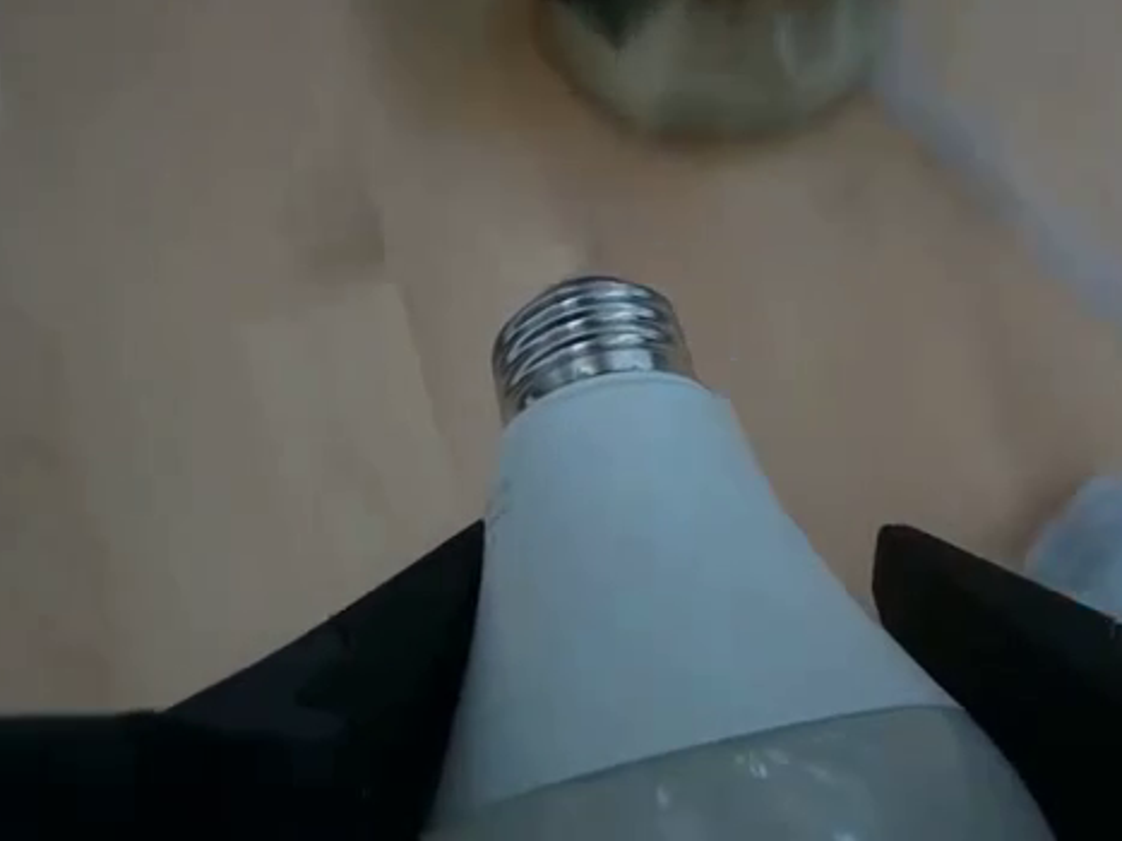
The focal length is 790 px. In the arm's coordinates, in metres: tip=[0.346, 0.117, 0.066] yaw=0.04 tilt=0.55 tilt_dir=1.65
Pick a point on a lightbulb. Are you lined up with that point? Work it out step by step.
Lightbulb: at (664, 604)
Spot straight below the gripper: (693, 545)
Offset right in the picture ≈ -0.005 m
Offset up in the picture ≈ -0.006 m
Picture right, in the arm's axes = (cos(yaw), sin(yaw)) = (cos(0.04), sin(0.04)) = (0.999, 0.040)
Picture up, in the arm's axes = (-sin(yaw), cos(yaw)) = (-0.040, 0.999)
Move = offset right × picture right + offset up × picture up = -0.005 × (0.999, 0.040) + (-0.006) × (-0.040, 0.999) = (-0.005, -0.006) m
Goal = tip + move = (0.346, 0.117) + (-0.005, -0.006) = (0.341, 0.111) m
Distance to move = √((-0.005)² + (-0.006)²) = 0.008 m
Lined up (within 0.02 m)? 0.008 < 0.02, so yes
